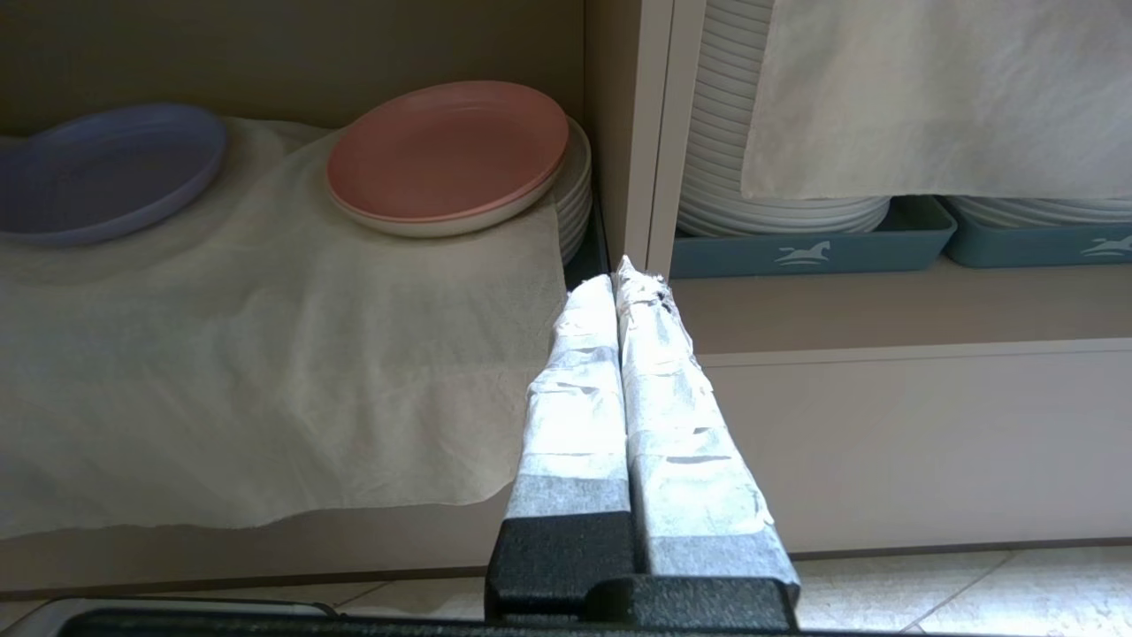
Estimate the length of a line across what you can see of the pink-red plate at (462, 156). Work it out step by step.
Physical size ≈ 18.2 cm
Edge pixels: (330, 158), (562, 155)
Apparent size = √((562 - 330)² + (158 - 155)²) = 232 px
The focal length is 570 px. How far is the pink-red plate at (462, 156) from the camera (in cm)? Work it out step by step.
Distance from the camera = focal length × physical size / apparent size = 570 × 18.2 / 232 = 44.7 cm
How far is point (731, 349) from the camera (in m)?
0.41
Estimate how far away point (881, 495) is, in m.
0.56
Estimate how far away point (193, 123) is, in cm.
52.2
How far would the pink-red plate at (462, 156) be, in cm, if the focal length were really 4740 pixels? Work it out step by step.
Distance from the camera = focal length × physical size / apparent size = 4740 × 18.2 / 232 = 371.8 cm
